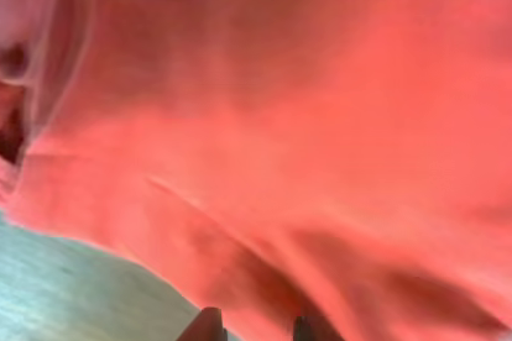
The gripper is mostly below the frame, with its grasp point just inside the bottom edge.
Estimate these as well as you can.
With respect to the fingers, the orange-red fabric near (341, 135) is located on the right.
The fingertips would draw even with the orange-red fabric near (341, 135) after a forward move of 5 centimetres.
